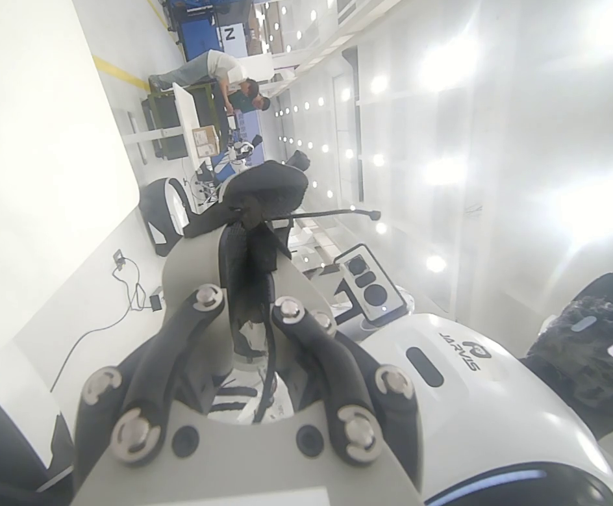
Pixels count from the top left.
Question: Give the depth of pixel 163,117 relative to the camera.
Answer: approximately 273.5 cm

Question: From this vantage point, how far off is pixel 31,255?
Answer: approximately 29.9 cm

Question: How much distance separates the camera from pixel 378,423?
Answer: approximately 7.4 cm

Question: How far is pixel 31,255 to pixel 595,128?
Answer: approximately 513.6 cm

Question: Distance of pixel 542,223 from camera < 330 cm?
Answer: no

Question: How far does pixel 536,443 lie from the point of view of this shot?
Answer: approximately 39.6 cm

